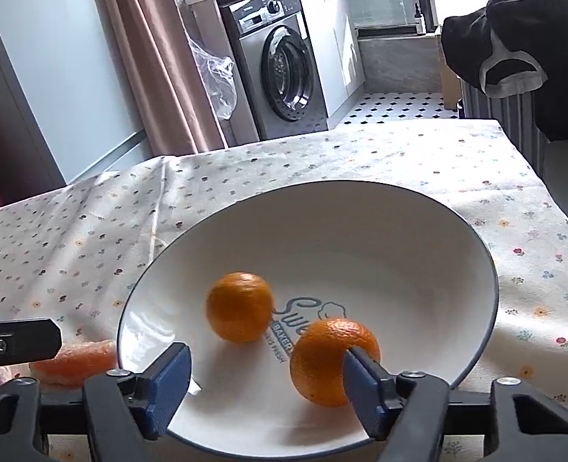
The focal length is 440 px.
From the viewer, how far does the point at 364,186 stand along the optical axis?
0.976ft

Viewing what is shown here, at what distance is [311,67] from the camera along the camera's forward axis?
2.028m

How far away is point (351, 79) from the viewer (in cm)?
250.8

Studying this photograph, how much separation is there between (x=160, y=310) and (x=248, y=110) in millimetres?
1500

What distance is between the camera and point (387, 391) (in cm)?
9.5

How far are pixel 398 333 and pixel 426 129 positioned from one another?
0.282 m

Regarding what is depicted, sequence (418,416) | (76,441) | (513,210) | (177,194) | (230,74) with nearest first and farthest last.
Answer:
(418,416), (76,441), (513,210), (177,194), (230,74)

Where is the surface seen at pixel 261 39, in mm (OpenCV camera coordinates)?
(-85, -780, 1672)

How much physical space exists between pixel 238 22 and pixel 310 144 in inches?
51.14

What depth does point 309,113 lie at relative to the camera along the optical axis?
2.050 meters

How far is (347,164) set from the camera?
41.4 cm

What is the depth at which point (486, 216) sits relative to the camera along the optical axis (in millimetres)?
298

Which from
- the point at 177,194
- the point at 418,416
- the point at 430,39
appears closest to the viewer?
the point at 418,416

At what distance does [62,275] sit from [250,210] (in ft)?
0.645

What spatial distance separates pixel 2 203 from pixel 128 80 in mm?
501

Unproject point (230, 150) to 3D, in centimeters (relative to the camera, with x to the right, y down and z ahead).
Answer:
(-6.2, -9.4, 50.5)

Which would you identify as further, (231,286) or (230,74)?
(230,74)

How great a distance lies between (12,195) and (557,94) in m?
1.468

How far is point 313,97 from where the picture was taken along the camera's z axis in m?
2.065

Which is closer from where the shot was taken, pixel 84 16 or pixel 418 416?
pixel 418 416

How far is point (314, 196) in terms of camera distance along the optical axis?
1.016ft

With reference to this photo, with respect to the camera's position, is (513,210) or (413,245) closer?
(413,245)

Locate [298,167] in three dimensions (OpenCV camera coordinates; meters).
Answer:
(0.014, -0.063, 0.434)
